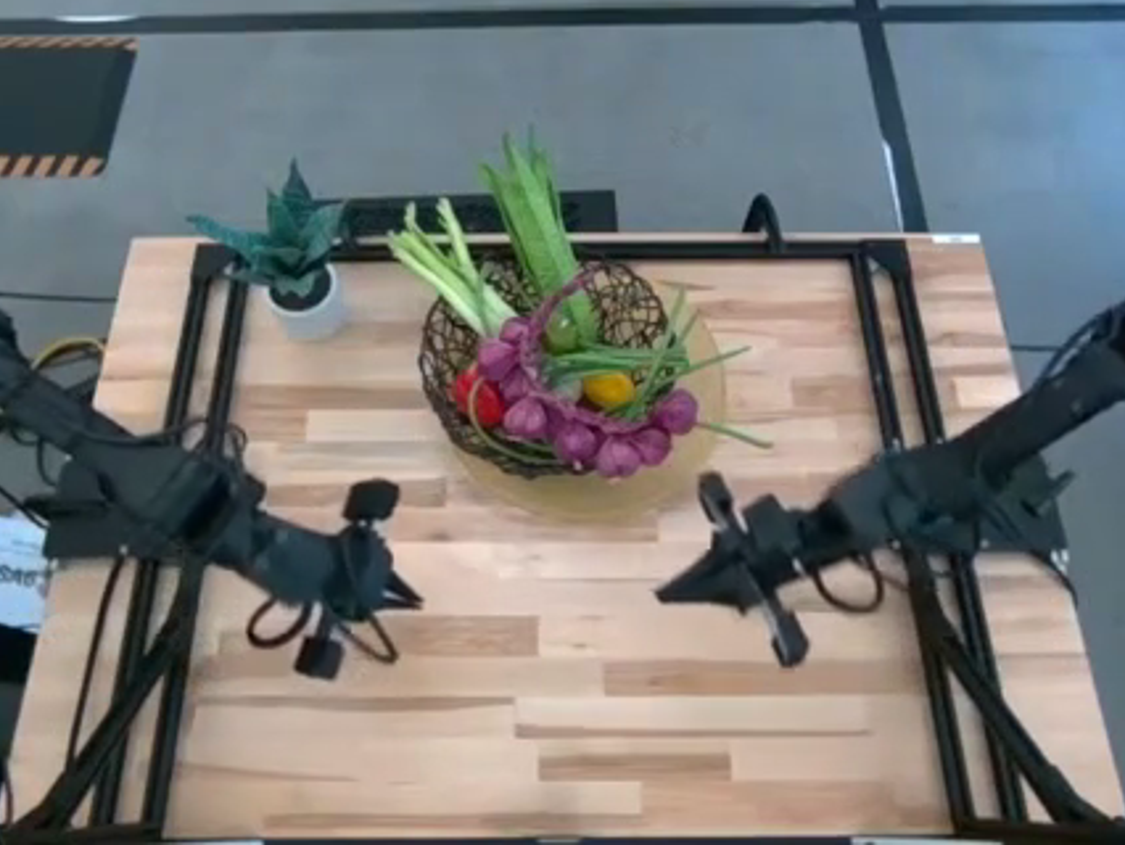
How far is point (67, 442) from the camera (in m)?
0.667
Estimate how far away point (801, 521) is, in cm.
74.4
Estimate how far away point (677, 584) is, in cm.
74.4
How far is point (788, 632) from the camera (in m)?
0.686
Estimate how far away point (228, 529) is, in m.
0.676
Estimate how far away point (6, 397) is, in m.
0.662
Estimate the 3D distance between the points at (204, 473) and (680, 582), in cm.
41.4
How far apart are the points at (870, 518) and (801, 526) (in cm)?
8.4
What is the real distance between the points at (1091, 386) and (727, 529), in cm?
32.0
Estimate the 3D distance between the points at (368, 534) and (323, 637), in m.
0.102
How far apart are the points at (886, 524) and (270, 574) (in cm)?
48.0
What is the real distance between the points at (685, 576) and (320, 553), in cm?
31.5
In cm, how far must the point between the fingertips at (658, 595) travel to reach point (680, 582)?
2.3
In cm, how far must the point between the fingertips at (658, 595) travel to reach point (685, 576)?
2.9
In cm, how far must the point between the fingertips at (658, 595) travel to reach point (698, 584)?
3.7
